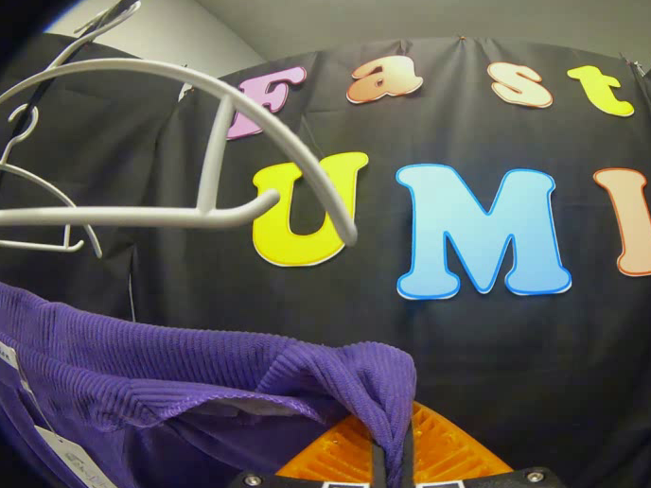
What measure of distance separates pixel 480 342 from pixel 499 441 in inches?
9.33

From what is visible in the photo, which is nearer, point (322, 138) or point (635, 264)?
point (635, 264)

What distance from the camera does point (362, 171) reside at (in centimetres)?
67.2

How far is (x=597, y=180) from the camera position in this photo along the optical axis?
448 millimetres

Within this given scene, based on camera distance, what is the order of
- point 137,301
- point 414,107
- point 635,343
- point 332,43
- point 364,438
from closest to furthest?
1. point 364,438
2. point 635,343
3. point 414,107
4. point 137,301
5. point 332,43

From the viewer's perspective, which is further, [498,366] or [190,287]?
[190,287]

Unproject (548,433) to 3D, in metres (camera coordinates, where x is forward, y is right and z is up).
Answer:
(0.347, 0.400, -0.416)

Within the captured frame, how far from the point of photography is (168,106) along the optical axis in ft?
3.311

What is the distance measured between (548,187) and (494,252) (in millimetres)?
212

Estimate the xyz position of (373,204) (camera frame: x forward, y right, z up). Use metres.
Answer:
(0.632, 0.099, 0.095)

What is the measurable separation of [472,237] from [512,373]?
30.3 cm

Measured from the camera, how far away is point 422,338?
0.498m

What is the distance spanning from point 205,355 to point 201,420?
0.165ft

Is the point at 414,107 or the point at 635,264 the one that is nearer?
the point at 635,264

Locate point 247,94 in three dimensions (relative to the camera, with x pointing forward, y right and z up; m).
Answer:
(0.940, -0.309, 0.601)

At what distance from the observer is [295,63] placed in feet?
3.033

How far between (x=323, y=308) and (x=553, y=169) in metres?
0.599

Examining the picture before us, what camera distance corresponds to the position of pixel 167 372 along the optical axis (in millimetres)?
153

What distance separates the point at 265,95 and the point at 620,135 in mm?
1080

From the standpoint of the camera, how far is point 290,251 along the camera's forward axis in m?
0.675

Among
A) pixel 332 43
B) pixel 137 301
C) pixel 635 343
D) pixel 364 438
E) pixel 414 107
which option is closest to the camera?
pixel 364 438

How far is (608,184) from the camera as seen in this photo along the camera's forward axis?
43.3cm

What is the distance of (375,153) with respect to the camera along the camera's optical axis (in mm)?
678
